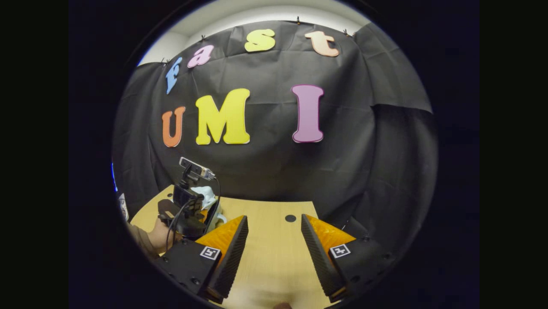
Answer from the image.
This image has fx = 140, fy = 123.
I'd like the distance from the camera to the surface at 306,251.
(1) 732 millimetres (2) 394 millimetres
2
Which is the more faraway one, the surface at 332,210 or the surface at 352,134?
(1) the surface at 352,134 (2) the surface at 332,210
2
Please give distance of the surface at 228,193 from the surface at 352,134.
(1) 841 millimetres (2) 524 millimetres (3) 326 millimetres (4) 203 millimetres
1
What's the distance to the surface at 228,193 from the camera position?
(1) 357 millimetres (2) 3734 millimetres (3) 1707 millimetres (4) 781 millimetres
4
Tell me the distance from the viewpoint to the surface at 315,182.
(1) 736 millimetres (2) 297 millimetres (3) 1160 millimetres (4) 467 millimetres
1
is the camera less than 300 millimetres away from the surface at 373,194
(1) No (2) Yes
1
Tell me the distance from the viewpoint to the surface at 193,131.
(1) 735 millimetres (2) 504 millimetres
1
